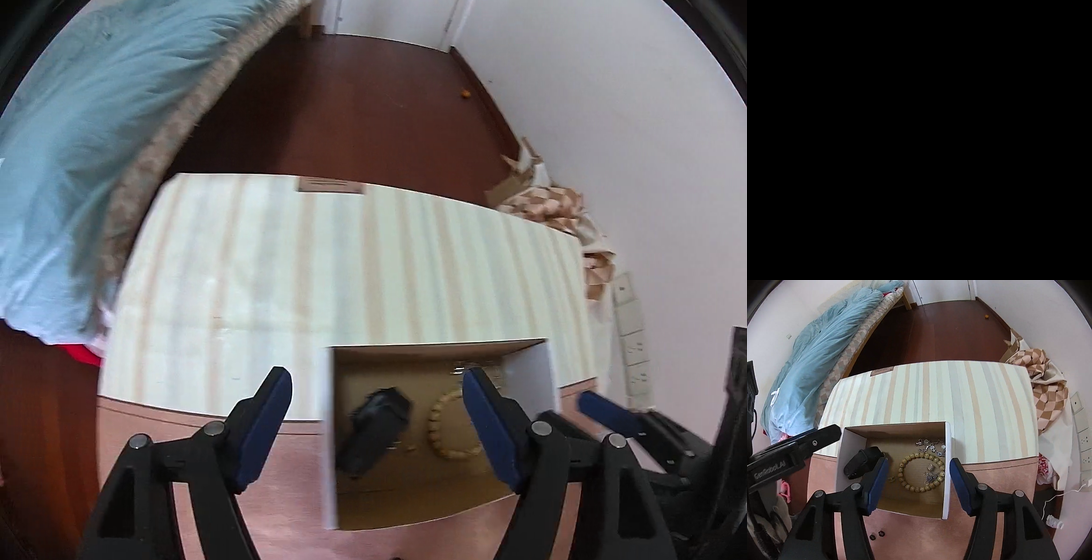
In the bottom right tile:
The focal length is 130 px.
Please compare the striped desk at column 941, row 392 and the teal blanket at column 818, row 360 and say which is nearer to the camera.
the striped desk

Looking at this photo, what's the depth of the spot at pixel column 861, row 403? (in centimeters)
31.7 cm

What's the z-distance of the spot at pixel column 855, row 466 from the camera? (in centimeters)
18.8 cm

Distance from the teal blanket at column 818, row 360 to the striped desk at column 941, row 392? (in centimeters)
48.8 cm

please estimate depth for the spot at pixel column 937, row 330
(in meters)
1.042 m

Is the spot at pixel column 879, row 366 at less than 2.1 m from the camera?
yes

